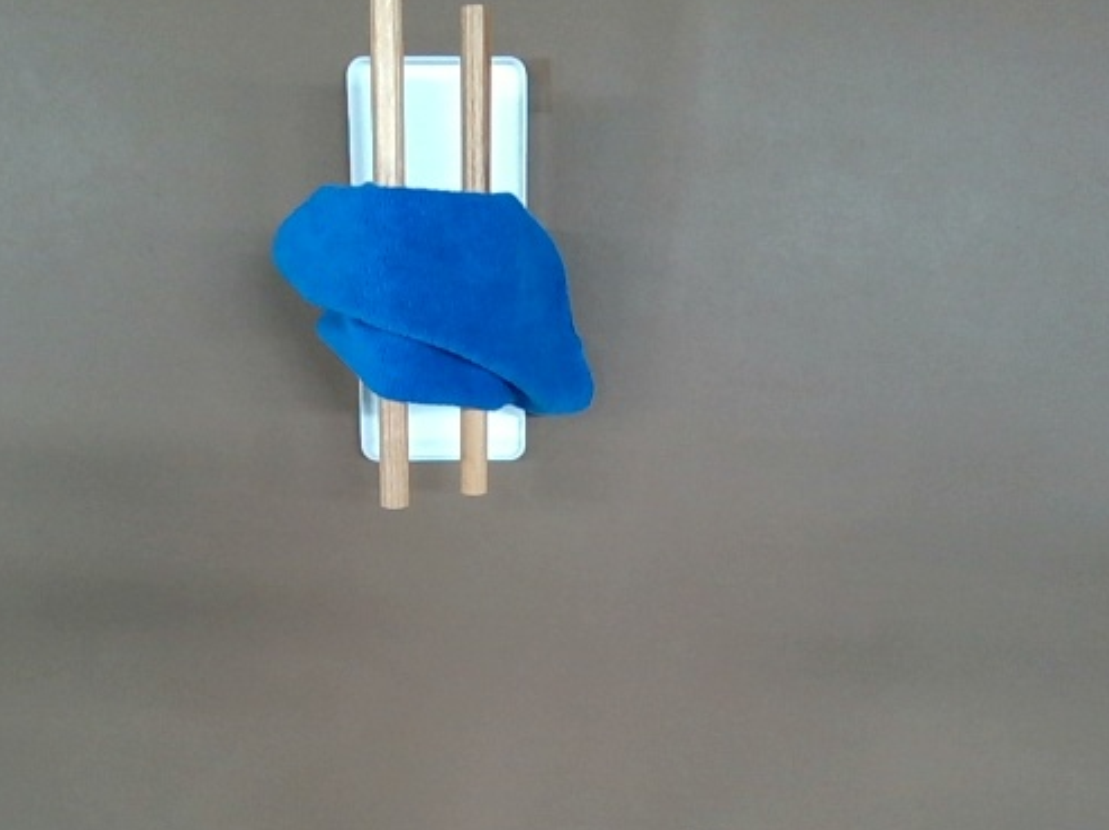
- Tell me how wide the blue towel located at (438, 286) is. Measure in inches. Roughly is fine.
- 4 in
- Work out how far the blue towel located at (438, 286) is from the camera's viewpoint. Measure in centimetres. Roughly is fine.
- 41 cm
